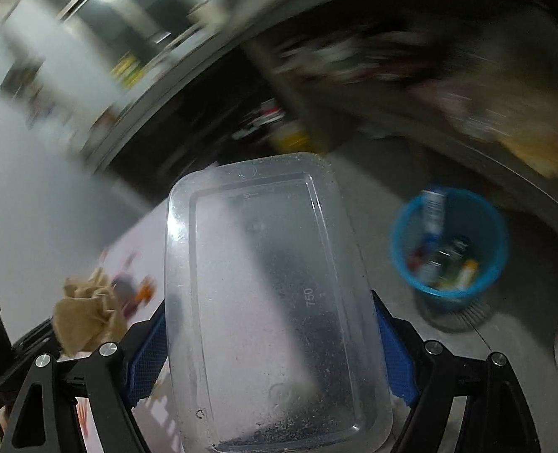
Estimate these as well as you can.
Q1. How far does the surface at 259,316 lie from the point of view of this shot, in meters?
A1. It's about 0.091 m away.

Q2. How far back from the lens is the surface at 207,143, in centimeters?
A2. It's about 153.1 cm away.

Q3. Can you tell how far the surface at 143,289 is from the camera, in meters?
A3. Roughly 0.415 m.

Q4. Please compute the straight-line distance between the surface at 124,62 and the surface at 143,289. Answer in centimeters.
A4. ~173.7 cm

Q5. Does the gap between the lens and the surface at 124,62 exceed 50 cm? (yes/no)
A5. yes

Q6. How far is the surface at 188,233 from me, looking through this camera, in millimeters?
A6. Roughly 108 mm.

